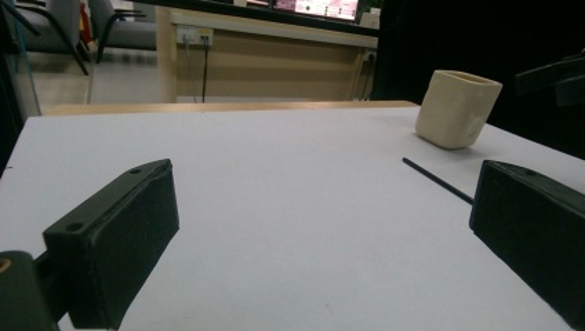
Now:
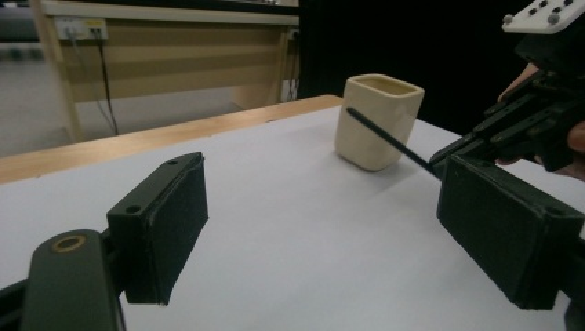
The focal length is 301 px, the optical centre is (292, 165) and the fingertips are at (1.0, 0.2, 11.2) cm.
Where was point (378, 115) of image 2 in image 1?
[459, 100]
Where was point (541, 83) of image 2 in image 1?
out of view
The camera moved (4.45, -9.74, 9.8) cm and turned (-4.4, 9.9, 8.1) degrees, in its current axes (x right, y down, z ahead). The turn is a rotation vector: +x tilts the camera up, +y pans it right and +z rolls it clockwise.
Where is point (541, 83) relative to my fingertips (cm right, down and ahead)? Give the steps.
Same point in image 1: out of view, so can't triangulate
Depth ~ 21.9 cm
Right of the camera ~ 18.4 cm
Down from the camera ~ -6.1 cm
Offset = (right, down, depth) - fingertips = (18.4, -6.1, 21.9) - (1.0, 0.2, 11.2) = (17.4, -6.3, 10.7) cm
Between the fingers? no
